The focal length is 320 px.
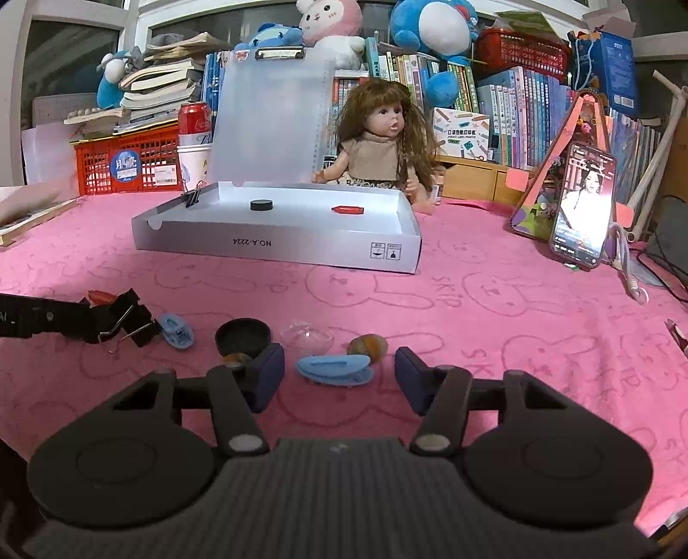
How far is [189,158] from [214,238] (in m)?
0.34

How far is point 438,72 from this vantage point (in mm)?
556

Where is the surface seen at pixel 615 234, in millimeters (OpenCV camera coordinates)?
(400, -56, 337)

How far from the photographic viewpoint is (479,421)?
0.13 m

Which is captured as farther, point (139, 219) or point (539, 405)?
point (139, 219)

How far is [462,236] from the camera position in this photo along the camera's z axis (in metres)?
0.40

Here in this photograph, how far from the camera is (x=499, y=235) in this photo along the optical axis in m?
0.42

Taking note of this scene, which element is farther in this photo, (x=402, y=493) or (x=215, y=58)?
(x=215, y=58)

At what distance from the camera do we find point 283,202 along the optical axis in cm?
48.1

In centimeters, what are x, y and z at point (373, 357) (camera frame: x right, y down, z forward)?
(1.8, 4.6, 16.9)

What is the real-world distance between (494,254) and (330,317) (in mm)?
238

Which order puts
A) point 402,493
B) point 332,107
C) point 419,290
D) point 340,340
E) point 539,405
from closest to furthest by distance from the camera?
point 402,493 → point 539,405 → point 340,340 → point 419,290 → point 332,107

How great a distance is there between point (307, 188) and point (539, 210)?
355mm

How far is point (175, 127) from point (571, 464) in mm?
707

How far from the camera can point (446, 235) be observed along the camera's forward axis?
0.40m

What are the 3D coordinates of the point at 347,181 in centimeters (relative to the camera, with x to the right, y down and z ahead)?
(1.1, -16.2, 54.7)

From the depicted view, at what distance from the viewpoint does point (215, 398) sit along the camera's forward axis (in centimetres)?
7.2

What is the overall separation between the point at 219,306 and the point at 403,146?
16.40 inches

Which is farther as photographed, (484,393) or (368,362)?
(368,362)

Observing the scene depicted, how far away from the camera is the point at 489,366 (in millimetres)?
175

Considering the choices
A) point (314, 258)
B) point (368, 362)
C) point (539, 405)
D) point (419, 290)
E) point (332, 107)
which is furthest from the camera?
point (332, 107)

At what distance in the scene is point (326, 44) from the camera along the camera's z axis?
0.56 metres

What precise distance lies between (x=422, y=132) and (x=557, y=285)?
0.35 m
